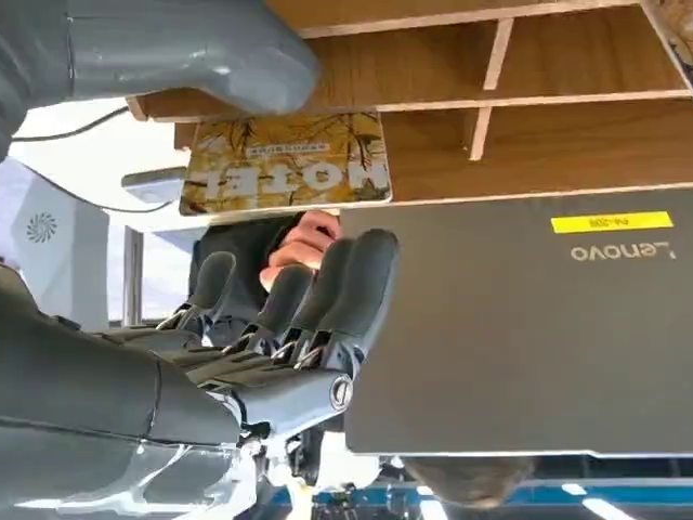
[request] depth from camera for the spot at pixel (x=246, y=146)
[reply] 13.0 centimeters
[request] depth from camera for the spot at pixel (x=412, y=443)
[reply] 26.1 centimeters
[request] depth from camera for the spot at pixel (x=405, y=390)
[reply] 27.6 centimeters
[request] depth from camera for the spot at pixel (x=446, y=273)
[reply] 31.2 centimeters
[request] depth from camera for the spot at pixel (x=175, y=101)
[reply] 13.2 centimeters
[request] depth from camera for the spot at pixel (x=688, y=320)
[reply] 28.9 centimeters
